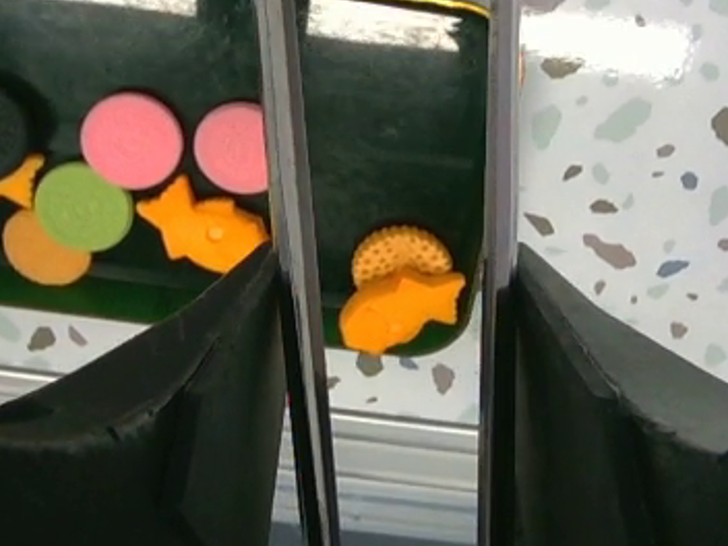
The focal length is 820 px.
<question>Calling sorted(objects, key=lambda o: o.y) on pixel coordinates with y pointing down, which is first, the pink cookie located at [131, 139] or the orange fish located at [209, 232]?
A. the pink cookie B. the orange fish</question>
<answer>A</answer>
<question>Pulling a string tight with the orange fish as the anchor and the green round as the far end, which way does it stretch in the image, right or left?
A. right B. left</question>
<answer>B</answer>
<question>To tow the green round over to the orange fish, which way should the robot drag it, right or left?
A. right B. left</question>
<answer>A</answer>
